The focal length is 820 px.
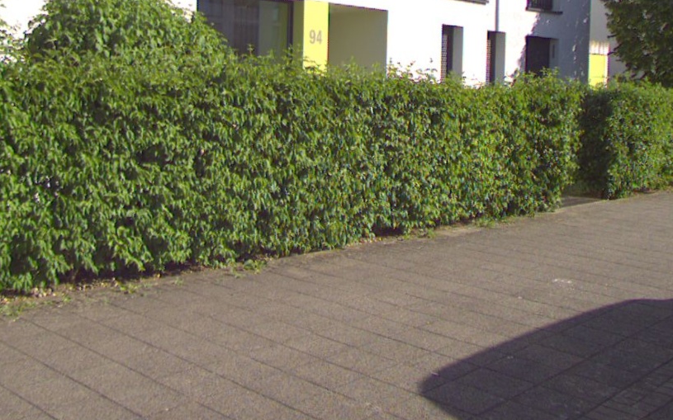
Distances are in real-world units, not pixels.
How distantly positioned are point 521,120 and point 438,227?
169 cm

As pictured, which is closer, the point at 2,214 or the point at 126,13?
the point at 2,214

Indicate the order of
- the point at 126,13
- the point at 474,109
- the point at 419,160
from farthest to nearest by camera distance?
1. the point at 474,109
2. the point at 419,160
3. the point at 126,13

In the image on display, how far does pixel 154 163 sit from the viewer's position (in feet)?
18.7

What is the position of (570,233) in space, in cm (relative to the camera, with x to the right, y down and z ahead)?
(222, 19, 847)

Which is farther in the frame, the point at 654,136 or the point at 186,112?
the point at 654,136

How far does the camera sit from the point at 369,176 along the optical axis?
7.55 meters

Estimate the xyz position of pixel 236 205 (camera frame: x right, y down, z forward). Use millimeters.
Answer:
(-773, -32, 6300)

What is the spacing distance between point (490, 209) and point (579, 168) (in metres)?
3.25

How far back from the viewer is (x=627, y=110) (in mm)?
11601

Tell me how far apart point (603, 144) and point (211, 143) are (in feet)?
23.5

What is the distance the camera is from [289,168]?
6611mm

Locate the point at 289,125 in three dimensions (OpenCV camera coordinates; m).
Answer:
(-0.38, -0.66, 6.60)

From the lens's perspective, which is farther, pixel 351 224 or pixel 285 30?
pixel 285 30

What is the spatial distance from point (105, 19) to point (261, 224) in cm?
204

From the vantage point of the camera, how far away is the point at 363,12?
1372 cm

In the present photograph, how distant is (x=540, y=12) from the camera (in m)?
17.1

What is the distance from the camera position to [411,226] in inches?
325

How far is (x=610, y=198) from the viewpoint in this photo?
11.2 metres

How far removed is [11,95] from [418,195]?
172 inches

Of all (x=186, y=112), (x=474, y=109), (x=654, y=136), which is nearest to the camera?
(x=186, y=112)

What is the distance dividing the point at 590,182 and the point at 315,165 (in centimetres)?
635

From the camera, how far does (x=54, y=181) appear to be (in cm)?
512
